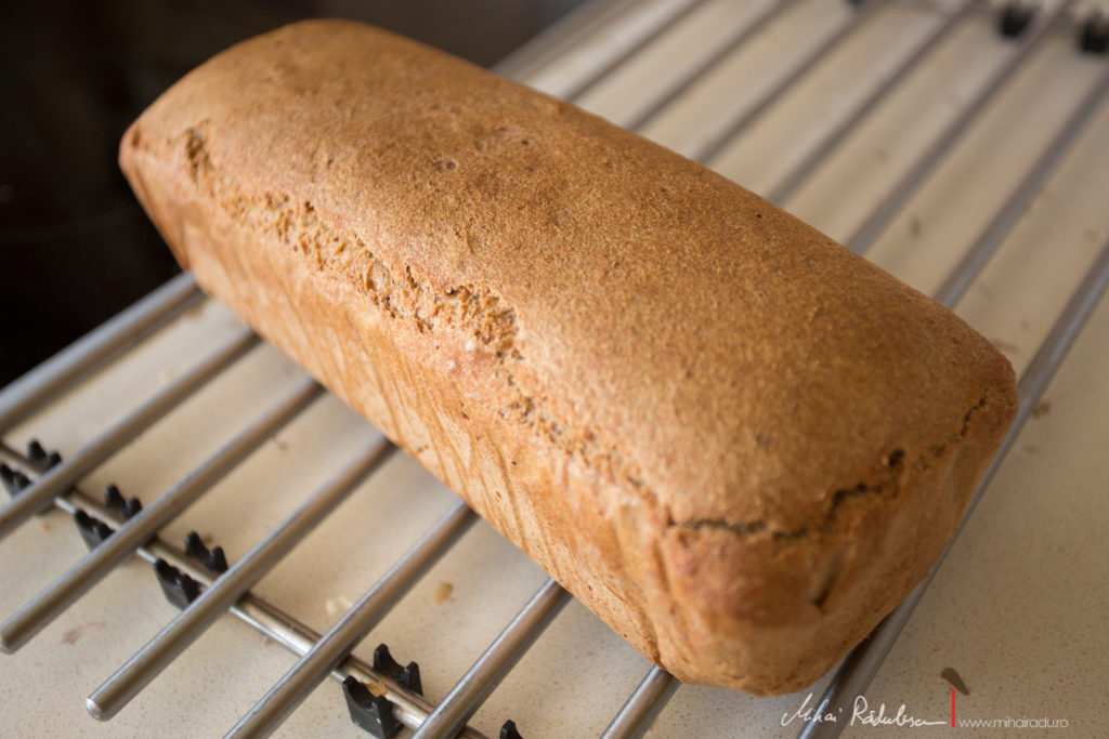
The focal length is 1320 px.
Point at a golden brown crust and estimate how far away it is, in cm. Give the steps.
Location: (587, 340)
Edges: (168, 94), (933, 553)
Span in the image = √((933 - 168)² + (553 - 94)²) = 892 px
Physical span ≈ 24.0 cm
Distance from the camera = focal length · physical span / span in the image = 1320 · 24.0 / 892 = 35.5 cm
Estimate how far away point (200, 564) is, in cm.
41.9
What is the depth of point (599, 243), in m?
0.357
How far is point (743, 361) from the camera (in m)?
0.329
